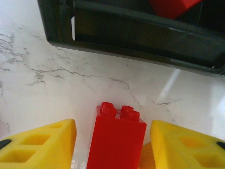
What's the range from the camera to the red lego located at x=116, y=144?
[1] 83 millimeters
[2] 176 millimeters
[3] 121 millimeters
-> [1]
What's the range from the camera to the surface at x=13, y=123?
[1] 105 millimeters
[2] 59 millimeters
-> [1]
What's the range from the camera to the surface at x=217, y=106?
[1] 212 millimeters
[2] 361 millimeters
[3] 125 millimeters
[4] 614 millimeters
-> [3]
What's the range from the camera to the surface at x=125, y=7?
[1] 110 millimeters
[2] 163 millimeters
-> [1]
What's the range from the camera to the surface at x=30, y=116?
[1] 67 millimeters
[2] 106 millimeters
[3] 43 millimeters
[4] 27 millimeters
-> [2]
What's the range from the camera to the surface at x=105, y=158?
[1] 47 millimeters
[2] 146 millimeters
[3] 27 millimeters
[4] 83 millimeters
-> [4]
